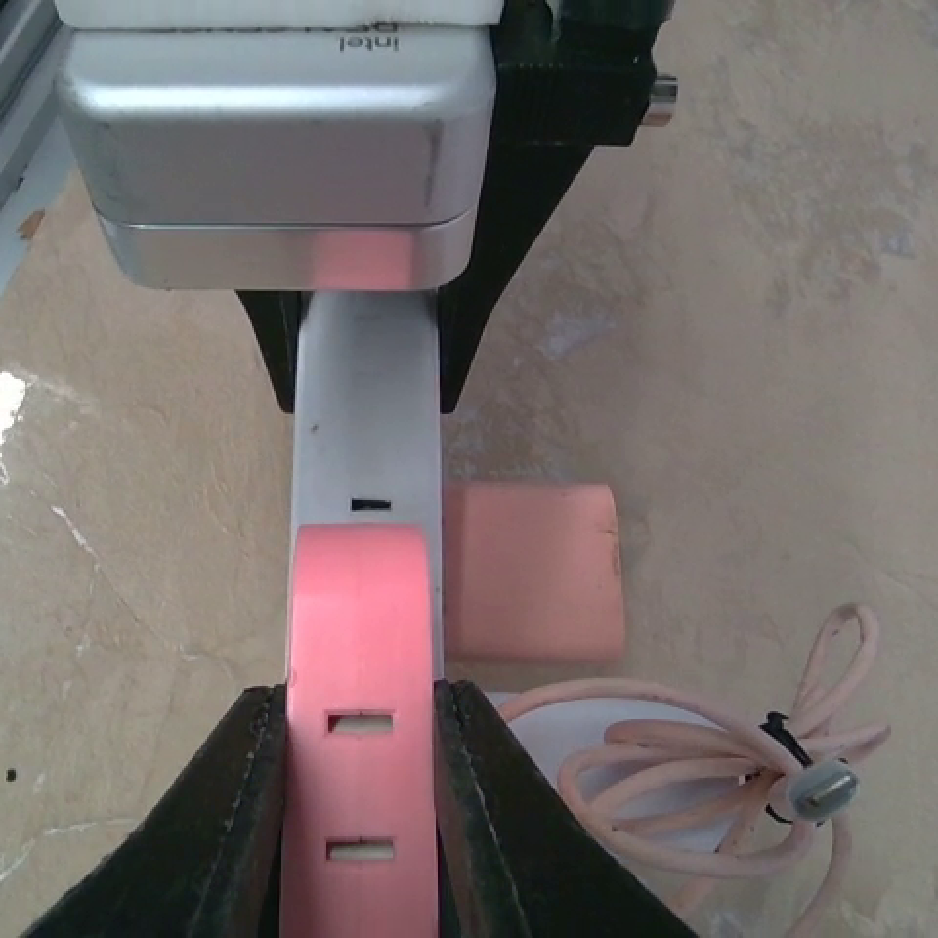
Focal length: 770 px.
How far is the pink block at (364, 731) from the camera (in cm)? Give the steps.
True size: about 1.6 cm
Edge pixels: (288, 731), (430, 731)
Size in the image = 430 - 288 = 142 px
Depth = focal length * true size / size in the image = 770 * 1.6 / 142 = 8.7 cm
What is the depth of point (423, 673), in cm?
8.8
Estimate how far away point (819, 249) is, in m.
0.32
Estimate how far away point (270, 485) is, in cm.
24.1
